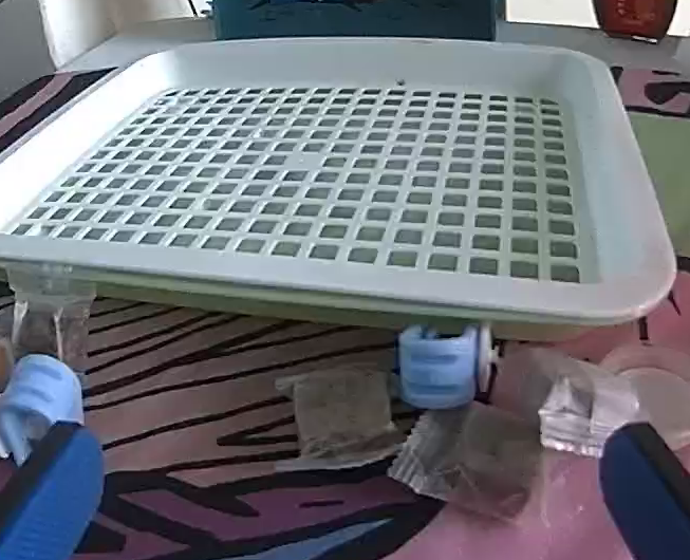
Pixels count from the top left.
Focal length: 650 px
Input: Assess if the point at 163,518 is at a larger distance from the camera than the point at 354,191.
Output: Nope
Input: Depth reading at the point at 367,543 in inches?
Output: 6.6 in
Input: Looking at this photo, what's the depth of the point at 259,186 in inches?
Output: 12.1 in
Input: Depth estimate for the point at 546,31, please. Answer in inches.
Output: 21.0 in
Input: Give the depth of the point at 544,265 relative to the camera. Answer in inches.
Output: 9.4 in
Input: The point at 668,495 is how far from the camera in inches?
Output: 3.3 in
